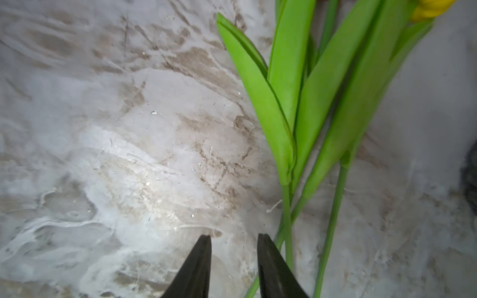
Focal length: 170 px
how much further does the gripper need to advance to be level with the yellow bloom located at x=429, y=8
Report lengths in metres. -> 0.060 m ahead.
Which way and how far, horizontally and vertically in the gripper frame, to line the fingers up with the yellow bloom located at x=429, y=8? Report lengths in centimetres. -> Shift 11.4 cm right and 11.2 cm up.
